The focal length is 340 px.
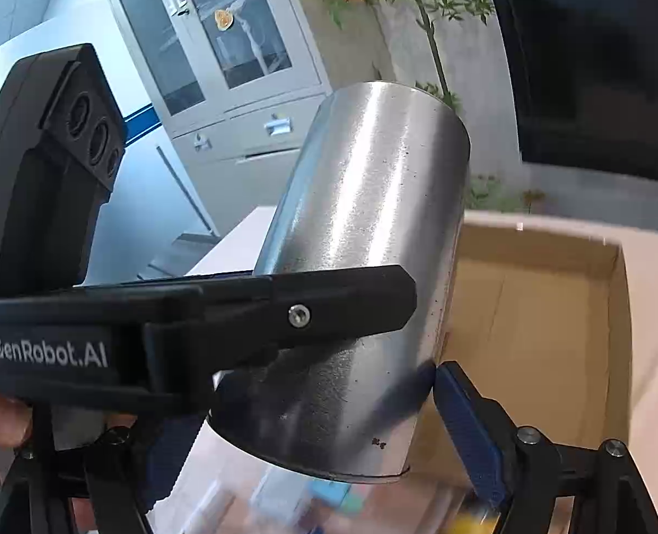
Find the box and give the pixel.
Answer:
[618, 332]

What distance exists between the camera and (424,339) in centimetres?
11.0

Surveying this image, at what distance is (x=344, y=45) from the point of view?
2.298 ft

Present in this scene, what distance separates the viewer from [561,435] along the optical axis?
0.23m

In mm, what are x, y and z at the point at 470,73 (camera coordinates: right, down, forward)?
(405, -555, 788)

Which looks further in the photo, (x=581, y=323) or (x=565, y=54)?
(x=565, y=54)

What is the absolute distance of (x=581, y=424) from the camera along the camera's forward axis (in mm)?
230

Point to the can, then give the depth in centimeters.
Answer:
(366, 245), 11.0 centimeters

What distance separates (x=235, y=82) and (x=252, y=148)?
220mm

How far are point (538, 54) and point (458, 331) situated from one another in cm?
60.3

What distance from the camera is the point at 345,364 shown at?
98mm

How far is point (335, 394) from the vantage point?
97 mm

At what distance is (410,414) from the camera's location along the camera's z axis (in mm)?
106

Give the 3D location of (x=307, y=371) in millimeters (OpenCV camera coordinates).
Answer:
(-6, 31, 98)

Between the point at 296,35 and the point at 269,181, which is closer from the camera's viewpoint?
the point at 296,35

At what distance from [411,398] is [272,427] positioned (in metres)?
0.05

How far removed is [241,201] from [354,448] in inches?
45.72

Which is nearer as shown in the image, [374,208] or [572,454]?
[572,454]

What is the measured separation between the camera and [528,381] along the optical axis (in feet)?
0.94
